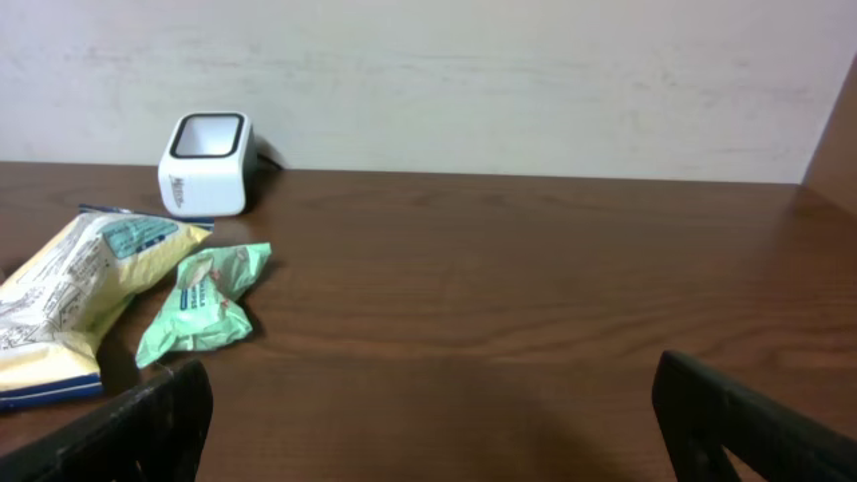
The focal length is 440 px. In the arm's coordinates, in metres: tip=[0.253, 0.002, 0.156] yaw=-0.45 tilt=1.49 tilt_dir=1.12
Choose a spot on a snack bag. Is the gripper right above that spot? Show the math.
Snack bag: pixel (201, 322)
Spot straight below the gripper: below the picture
Offset right in the picture ≈ -0.155 m
Offset up in the picture ≈ 0.169 m
Picture right, in the arm's axes = (cos(yaw), sin(yaw)) = (cos(-0.45), sin(-0.45)) = (0.900, -0.435)
Picture up, in the arm's axes = (-sin(yaw), cos(yaw)) = (0.435, 0.900)
Move = offset right · picture right + offset up · picture up = -0.155 · (0.900, -0.435) + 0.169 · (0.435, 0.900) = (-0.066, 0.220) m
New position = tip + move = (0.253, 0.002) + (-0.066, 0.220) = (0.187, 0.222) m
Length of the move = √((-0.066)² + 0.220²) = 0.230 m
Lined up (within 0.02 m)? 0.230 ≥ 0.02, so no
